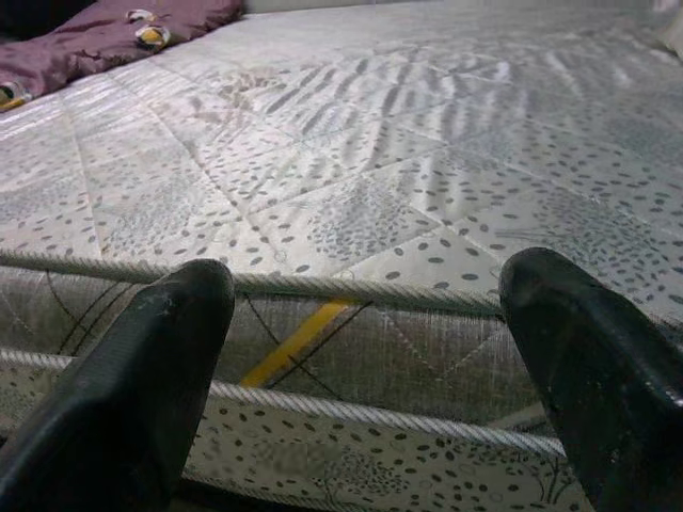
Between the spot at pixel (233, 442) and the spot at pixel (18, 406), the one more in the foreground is the spot at pixel (233, 442).
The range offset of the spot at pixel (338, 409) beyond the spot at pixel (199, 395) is 16.4 centimeters.
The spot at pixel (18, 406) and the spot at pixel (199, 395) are 36.9 centimeters apart.
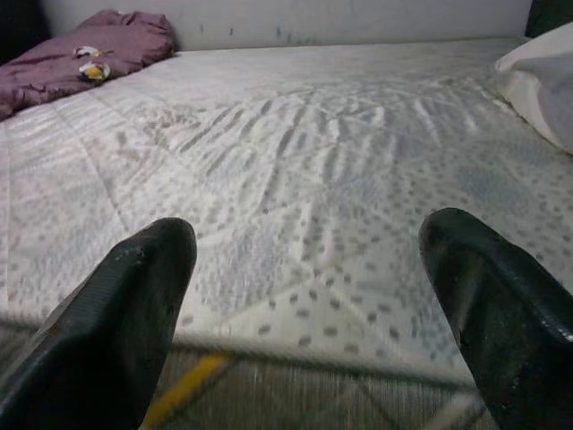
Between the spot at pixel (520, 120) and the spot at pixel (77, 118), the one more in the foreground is the spot at pixel (520, 120).
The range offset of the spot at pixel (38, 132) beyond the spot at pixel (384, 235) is 33.1 centimeters.
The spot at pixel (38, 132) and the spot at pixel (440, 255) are 74.9 centimeters apart.
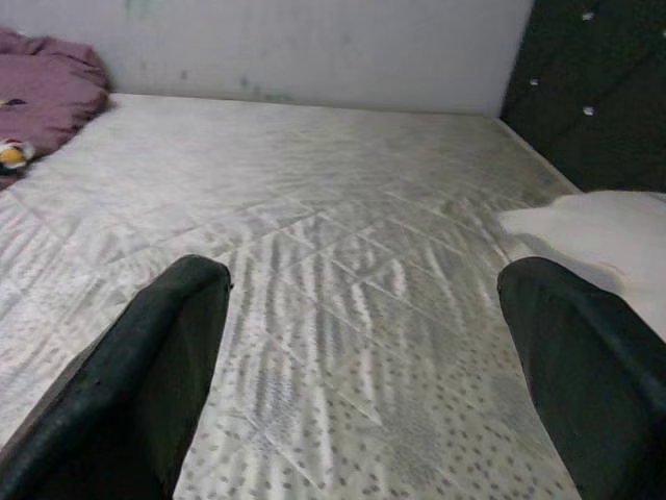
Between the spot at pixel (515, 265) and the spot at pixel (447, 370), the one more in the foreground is the spot at pixel (515, 265).
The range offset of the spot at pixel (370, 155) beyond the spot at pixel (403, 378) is 53.0 centimeters.
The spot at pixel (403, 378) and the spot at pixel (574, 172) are 76.9 centimeters apart.
